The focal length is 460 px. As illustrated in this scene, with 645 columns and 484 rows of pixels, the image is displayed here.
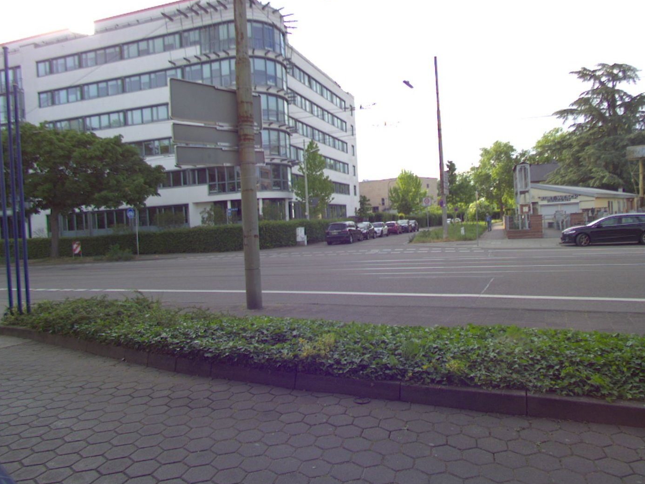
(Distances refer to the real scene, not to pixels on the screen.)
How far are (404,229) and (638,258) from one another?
133 ft

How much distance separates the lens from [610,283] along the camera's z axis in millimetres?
10386

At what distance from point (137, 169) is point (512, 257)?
25.5 m

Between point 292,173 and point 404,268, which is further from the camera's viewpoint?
point 292,173

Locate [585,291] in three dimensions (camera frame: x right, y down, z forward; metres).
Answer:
(5.65, 1.02, 9.69)

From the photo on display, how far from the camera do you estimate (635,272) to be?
11618mm

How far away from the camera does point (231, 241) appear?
32.5m

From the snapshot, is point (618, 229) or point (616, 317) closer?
point (616, 317)

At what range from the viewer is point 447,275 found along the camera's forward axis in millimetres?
13739

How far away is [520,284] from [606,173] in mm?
62863

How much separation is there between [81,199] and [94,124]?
18.9 metres

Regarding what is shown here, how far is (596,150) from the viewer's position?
66815 mm

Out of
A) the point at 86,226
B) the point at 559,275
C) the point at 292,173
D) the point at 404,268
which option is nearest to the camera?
the point at 559,275

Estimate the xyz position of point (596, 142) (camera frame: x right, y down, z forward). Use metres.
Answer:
(42.61, -15.02, 69.48)

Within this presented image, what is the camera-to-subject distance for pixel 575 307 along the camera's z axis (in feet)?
27.4

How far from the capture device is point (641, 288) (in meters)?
9.63

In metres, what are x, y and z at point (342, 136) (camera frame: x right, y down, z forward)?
(2.95, -15.20, 68.05)

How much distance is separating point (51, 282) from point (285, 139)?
2696 centimetres

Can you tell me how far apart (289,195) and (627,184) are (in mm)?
53255

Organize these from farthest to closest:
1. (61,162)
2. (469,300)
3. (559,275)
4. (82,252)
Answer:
(82,252) > (61,162) > (559,275) > (469,300)

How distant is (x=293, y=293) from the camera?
39.9 ft

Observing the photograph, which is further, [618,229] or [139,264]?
[139,264]

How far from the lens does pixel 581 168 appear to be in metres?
70.3
